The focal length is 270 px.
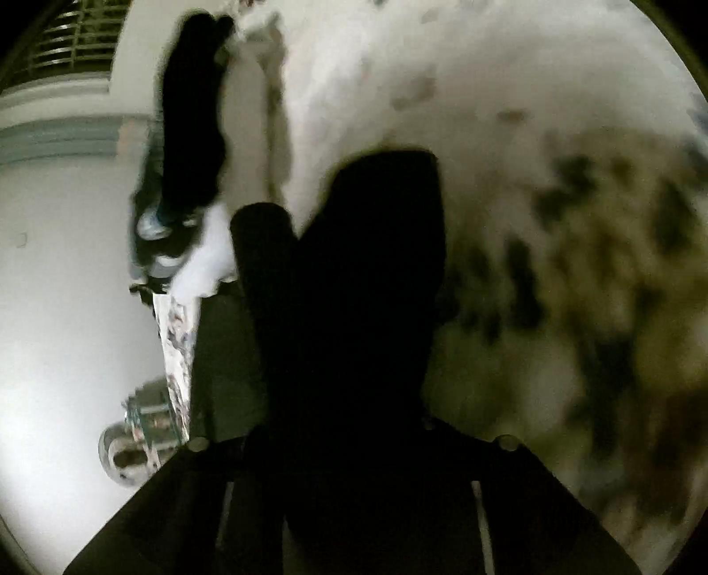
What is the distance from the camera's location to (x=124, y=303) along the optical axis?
1246 mm

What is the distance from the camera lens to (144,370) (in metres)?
1.315

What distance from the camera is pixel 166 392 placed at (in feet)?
4.358

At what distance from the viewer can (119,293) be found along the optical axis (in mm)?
1224

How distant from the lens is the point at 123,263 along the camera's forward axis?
4.119ft

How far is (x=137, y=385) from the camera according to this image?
4.161ft

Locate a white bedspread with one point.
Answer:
(487, 111)
